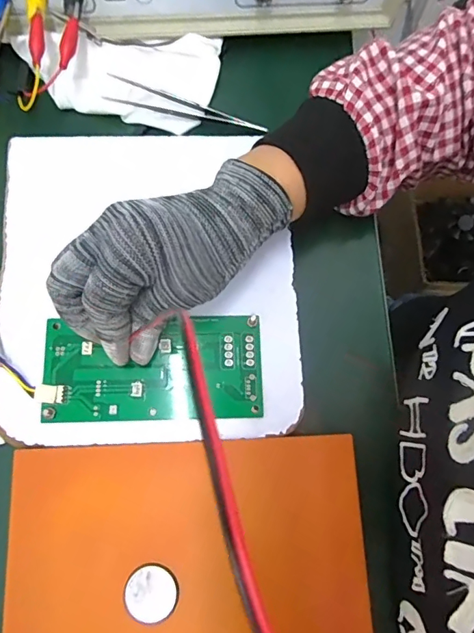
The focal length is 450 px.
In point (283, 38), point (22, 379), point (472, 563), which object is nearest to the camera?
point (472, 563)

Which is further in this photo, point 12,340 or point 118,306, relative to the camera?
point 12,340

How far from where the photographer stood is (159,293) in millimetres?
251

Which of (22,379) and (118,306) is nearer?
(118,306)

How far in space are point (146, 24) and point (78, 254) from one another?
0.213 meters

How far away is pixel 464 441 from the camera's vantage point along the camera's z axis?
0.216 m

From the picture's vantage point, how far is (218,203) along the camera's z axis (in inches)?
9.94

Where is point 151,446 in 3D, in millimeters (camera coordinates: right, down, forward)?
(-52, 79, 271)

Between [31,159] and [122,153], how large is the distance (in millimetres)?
62

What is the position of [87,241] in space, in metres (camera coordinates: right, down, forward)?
(-0.079, -0.039, 0.239)

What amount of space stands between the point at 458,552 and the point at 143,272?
20.3cm

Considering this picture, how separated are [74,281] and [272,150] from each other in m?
0.138

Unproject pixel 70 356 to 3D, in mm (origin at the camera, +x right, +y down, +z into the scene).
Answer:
(-104, 25, 281)

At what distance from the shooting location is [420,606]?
22.6 cm

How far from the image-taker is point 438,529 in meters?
0.216

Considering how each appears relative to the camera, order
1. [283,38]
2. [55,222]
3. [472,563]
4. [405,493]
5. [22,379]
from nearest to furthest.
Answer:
[472,563] → [405,493] → [22,379] → [55,222] → [283,38]

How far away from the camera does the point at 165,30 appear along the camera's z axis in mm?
346

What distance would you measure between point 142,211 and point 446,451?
19.4 centimetres

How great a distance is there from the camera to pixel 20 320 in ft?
0.957

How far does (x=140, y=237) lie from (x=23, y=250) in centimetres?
12.2

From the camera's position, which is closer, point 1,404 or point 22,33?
point 1,404

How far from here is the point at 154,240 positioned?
0.229m

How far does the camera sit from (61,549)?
261mm
